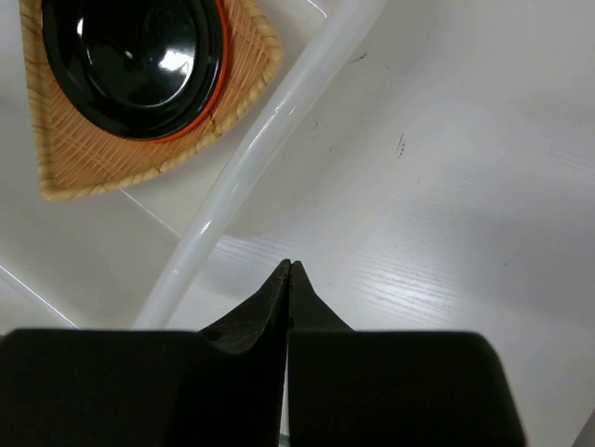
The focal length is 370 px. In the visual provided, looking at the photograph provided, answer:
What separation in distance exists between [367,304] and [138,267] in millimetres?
209

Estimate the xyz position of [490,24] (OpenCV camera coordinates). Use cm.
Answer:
(13.3, -14.2, 26.1)

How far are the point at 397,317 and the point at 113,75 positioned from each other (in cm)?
31.9

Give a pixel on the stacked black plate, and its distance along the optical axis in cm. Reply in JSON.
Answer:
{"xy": [125, 56], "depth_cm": 28.5}

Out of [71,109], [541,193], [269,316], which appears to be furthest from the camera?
[71,109]

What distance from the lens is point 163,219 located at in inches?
14.13

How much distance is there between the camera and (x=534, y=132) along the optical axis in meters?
0.274

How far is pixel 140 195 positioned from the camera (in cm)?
35.5

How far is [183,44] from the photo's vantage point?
27.2 centimetres

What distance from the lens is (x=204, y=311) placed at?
381 millimetres

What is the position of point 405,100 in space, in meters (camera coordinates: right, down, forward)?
(0.079, -0.095, 0.286)

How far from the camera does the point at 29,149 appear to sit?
329 millimetres

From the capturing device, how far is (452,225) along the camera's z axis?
1.002 feet

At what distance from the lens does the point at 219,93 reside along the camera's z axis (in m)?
0.288

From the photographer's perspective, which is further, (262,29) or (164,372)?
(262,29)

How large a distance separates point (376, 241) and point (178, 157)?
0.180m

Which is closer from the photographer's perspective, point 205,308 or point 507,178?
point 507,178

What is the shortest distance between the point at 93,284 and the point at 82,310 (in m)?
0.024
